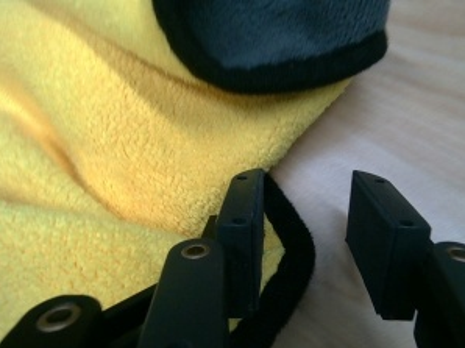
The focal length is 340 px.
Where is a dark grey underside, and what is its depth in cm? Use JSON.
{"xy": [236, 27], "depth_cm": 12.1}
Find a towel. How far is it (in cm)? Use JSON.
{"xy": [103, 136], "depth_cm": 11.4}
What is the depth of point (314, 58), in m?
0.111
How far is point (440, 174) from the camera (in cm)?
11.8
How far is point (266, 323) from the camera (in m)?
0.086
